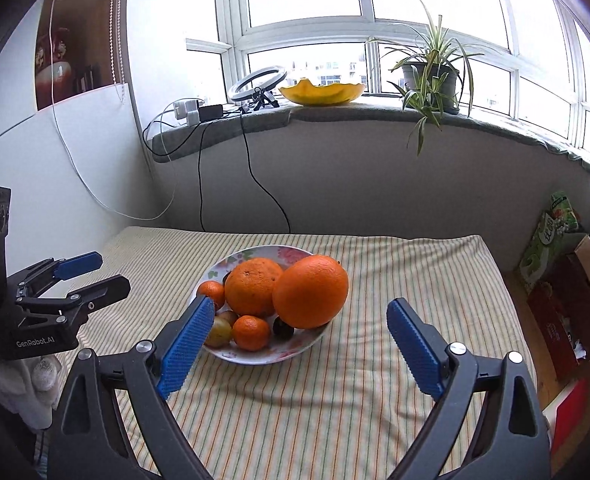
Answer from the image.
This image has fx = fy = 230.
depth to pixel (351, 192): 0.514 m
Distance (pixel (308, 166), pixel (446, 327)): 0.413 m
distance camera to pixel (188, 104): 0.487 m
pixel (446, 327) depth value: 0.219 m
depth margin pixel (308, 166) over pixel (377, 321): 0.250 m
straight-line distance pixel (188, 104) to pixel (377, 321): 0.628 m
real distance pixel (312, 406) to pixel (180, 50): 1.039 m
